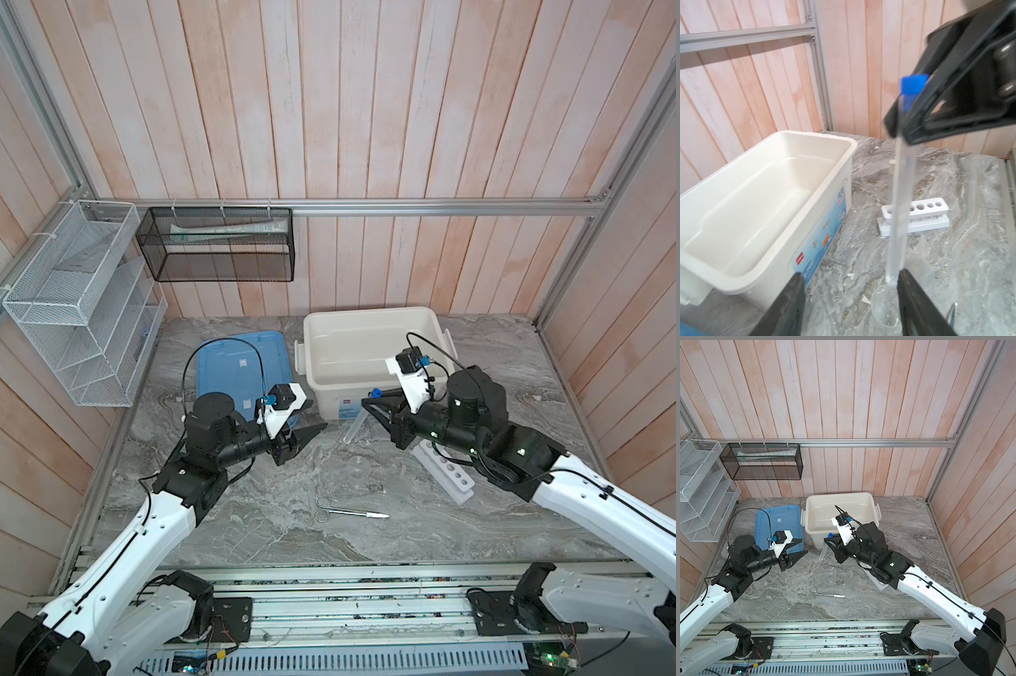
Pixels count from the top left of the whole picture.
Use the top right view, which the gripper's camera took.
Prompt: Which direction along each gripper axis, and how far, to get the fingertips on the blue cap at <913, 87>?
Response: 41 mm to the right, 80 mm up and 65 mm forward

